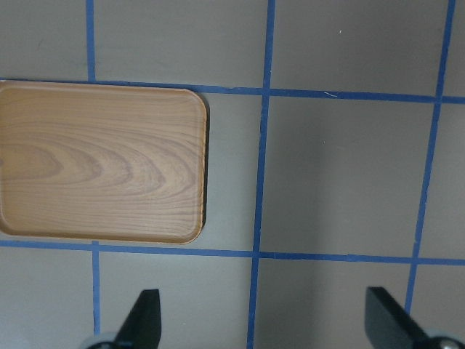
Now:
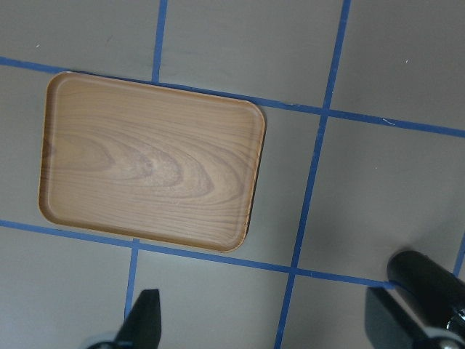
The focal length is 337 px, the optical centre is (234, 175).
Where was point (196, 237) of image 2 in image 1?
[154, 232]
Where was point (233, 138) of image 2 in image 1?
[178, 128]
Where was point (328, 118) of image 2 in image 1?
[270, 97]
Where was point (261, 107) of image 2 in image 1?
[202, 94]
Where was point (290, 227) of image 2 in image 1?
[247, 212]
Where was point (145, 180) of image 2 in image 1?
[96, 181]
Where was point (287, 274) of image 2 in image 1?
[250, 259]
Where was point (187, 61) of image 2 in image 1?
[121, 56]
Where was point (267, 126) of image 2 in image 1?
[209, 112]
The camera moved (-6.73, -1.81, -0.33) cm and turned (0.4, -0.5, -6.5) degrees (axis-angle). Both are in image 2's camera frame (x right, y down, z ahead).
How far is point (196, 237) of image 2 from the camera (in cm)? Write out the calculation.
Match in image 1: (154, 232)
Lens distortion: small
With the camera's turn undone = (154, 232) rotated by (-0.4, 0.5, 6.5) degrees = (151, 225)
Disparity in x = 151 − 196 = -45 px
Pixels from centre = 151 − 234 = -83 px
Depth = (focal length × move right − pixels from centre × move ahead) ÷ disparity = (337 × (-6.73) − (-83) × (-0.33)) ÷ (-45) = (-2268.01 − 27.39) ÷ (-45) = -2295.4 ÷ (-45) = 51.0 cm
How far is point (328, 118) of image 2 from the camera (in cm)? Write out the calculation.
Match in image 1: (270, 97)
Lens distortion: small
With the camera's turn undone = (270, 97) rotated by (-0.4, 0.5, 6.5) degrees = (281, 104)
Disparity in x = 281 − 328 = -47 px
Pixels from centre = 281 − 234 = 47 px
Depth = (focal length × move right − pixels from centre × move ahead) ÷ disparity = (337 × (-6.73) − 47 × (-0.33)) ÷ (-47) = (-2268.01 − (-15.51)) ÷ (-47) = -2252.5 ÷ (-47) = 47.9 cm
